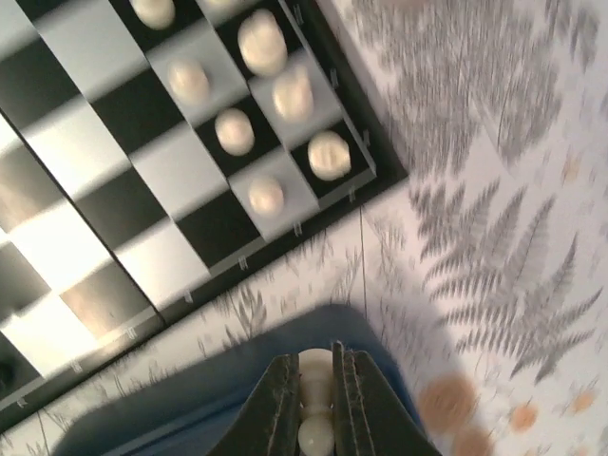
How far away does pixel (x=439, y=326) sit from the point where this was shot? The distance from the camera to pixel (x=439, y=326) comes out to 24.1 cm.
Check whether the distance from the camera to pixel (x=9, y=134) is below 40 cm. Yes
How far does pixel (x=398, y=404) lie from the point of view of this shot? The camera depth at pixel (x=398, y=404) is 6.8 cm.
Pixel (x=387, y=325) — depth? The camera sees pixel (x=387, y=325) at a depth of 23.6 cm.
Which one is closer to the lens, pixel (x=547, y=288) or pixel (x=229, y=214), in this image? Of pixel (x=547, y=288) and pixel (x=229, y=214), nearest the camera position is pixel (x=229, y=214).
